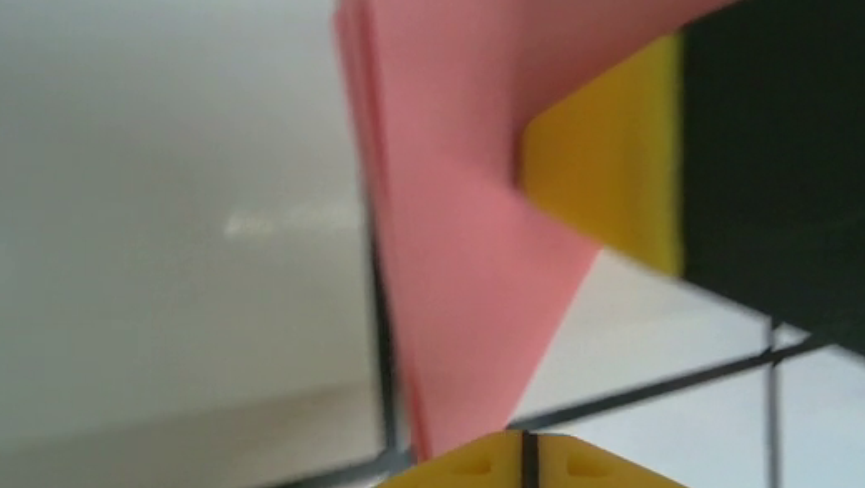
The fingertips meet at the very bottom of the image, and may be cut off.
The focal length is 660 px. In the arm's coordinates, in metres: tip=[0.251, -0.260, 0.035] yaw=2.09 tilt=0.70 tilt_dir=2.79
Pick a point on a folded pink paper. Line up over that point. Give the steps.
Folded pink paper: pixel (491, 75)
Where the gripper would land: (441, 413)
Error right in the image ≈ 0.010 m
Error up in the image ≈ 0.061 m
Image right, in the arm's axes = (cos(yaw), sin(yaw)) = (cos(2.09), sin(2.09)) = (-0.496, 0.868)
Image up, in the arm's axes = (-sin(yaw), cos(yaw)) = (-0.868, -0.496)
Move = error right × image right + error up × image up = 0.010 × (-0.496, 0.868) + 0.061 × (-0.868, -0.496) = (-0.058, -0.022) m
Goal = tip + move = (0.251, -0.260) + (-0.058, -0.022) = (0.193, -0.282) m
Length of the move = √((-0.058)² + (-0.022)²) = 0.062 m
Lined up before moving (within 0.02 m)? 0.062 ≥ 0.02, so no
